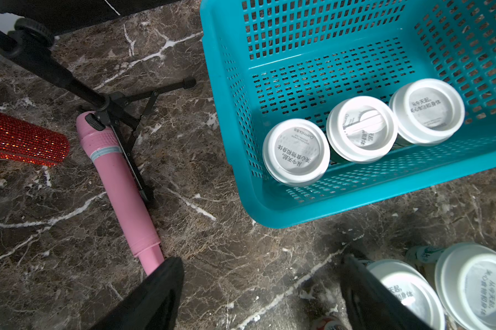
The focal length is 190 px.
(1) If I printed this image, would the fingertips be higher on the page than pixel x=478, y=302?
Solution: Yes.
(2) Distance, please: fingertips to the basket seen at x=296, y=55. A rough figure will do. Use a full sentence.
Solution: The gap from the gripper tips to the basket is around 31 centimeters.
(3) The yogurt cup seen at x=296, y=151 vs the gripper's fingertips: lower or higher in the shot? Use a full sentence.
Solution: The yogurt cup seen at x=296, y=151 is higher in the shot.
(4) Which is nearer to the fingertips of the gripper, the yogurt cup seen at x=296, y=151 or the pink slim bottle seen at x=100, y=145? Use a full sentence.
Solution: Of the yogurt cup seen at x=296, y=151 and the pink slim bottle, the one with less distance to the fingertips is the yogurt cup.
